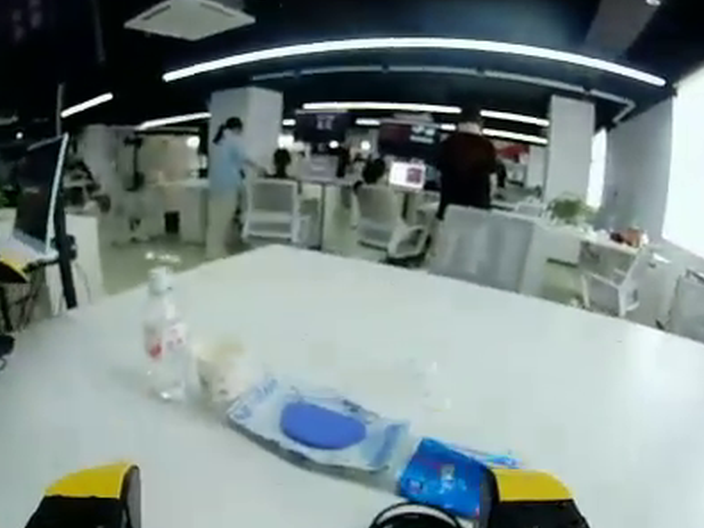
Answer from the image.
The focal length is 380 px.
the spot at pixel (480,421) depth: 475 mm
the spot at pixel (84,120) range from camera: 4387 mm
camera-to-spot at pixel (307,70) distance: 5460 mm
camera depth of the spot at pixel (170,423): 403 mm
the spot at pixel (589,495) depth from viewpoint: 327 mm
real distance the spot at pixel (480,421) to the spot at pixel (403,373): 156 mm
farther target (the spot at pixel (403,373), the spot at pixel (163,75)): the spot at pixel (163,75)
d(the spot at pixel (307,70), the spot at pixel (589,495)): 6214 mm
